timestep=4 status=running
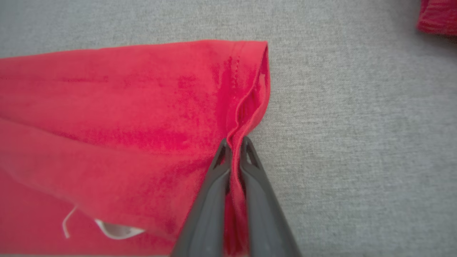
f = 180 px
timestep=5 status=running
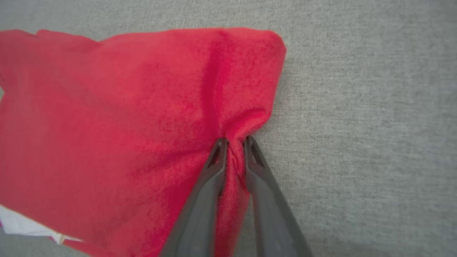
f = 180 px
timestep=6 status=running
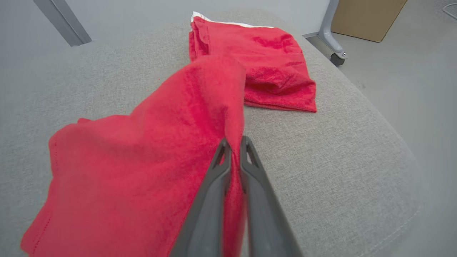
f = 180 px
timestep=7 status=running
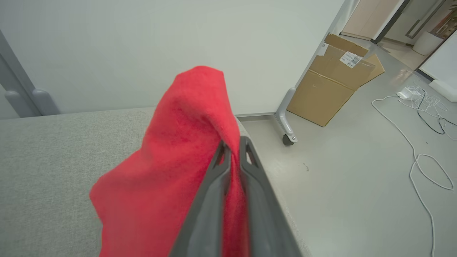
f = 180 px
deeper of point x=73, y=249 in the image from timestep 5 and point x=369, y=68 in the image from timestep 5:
point x=73, y=249 in the image from timestep 5
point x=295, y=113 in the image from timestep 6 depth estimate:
22.4 cm
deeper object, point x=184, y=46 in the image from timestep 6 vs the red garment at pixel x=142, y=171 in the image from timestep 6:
point x=184, y=46 in the image from timestep 6
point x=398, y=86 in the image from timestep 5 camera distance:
8.9 cm
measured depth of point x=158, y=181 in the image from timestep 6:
13.6 cm
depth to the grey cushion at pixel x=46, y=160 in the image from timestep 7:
25.3 cm
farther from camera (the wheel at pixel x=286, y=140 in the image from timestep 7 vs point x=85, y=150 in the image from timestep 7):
the wheel at pixel x=286, y=140 in the image from timestep 7
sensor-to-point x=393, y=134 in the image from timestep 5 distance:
8.5 cm
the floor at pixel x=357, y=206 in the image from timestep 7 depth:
78.1 cm
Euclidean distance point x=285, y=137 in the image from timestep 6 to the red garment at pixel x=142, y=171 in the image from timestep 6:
15.2 cm
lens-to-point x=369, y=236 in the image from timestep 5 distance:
7.8 cm
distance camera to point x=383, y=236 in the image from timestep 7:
70.7 cm
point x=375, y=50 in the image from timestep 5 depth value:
9.6 cm
